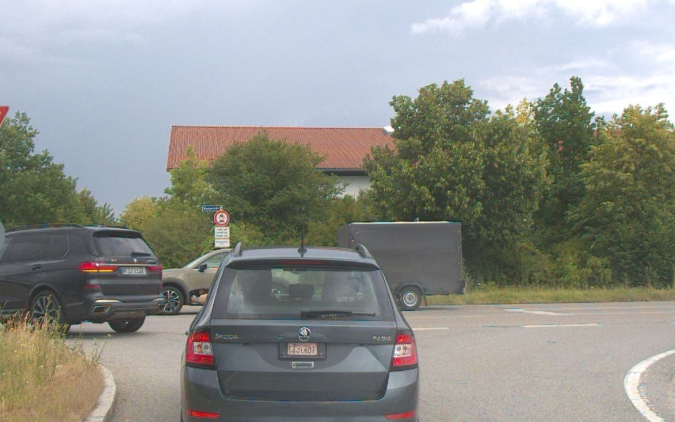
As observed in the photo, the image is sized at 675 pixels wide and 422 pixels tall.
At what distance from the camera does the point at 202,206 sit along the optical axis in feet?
142

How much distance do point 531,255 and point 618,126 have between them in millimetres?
6452

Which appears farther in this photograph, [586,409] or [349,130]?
[349,130]

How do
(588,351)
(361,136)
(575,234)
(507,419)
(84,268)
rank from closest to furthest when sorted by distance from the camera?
(507,419) → (588,351) → (84,268) → (575,234) → (361,136)

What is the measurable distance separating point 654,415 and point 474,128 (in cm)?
2863

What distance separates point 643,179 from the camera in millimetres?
38887

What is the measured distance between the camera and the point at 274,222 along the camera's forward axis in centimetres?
4219

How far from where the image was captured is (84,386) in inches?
330

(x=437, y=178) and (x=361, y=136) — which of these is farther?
(x=361, y=136)

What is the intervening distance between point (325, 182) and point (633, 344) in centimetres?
3098

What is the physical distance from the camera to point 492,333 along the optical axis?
1542 centimetres

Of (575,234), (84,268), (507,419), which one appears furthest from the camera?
(575,234)

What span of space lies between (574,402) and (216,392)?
455cm

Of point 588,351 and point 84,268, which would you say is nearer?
point 588,351

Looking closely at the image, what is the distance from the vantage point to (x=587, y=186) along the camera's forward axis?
38672mm

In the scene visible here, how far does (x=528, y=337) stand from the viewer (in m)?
14.7

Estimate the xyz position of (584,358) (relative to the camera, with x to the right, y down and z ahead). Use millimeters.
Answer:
(3210, 1827, 11921)

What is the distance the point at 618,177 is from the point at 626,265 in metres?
3.74

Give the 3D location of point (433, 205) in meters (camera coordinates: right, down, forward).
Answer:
(3.70, -0.20, 35.61)

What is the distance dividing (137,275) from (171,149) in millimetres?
42069

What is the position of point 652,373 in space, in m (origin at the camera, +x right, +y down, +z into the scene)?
(3.64, 1.79, 10.62)

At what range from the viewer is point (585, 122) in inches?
1742

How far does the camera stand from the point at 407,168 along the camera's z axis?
3592 cm
